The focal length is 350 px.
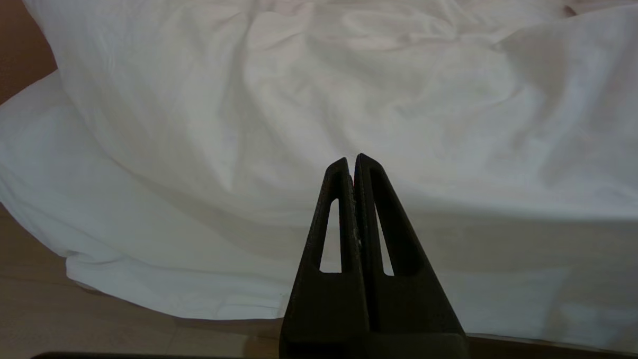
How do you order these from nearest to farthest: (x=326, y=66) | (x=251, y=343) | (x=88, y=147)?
1. (x=326, y=66)
2. (x=88, y=147)
3. (x=251, y=343)

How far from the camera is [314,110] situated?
29.1 centimetres

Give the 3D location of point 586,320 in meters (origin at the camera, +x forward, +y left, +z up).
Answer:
(0.442, -0.350, -0.184)

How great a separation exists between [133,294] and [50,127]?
279 millimetres

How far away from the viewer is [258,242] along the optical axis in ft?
1.548

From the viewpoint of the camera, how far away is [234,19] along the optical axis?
1.295 feet

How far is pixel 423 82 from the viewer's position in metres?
0.304

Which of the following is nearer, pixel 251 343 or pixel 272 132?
pixel 272 132

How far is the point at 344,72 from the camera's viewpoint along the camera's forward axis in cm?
32.9

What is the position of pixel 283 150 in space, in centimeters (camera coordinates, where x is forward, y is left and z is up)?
(27.7, 2.8, 2.3)

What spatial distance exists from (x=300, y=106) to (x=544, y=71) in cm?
26.1

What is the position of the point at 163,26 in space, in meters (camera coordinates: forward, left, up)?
(0.353, 0.158, 0.156)

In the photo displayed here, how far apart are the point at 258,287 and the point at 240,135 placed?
0.318 meters

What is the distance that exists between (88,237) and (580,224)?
651 mm

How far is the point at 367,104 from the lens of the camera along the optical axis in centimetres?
30.8

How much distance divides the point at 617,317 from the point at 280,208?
0.462 metres

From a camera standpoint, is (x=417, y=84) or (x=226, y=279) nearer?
(x=417, y=84)

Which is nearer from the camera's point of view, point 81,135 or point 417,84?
point 417,84

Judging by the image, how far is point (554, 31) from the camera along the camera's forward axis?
35.0cm

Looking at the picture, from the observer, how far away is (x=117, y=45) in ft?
1.127

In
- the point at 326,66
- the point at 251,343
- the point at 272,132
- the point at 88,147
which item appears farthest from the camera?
the point at 251,343

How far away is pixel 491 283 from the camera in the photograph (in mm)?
439

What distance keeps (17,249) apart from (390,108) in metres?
1.195
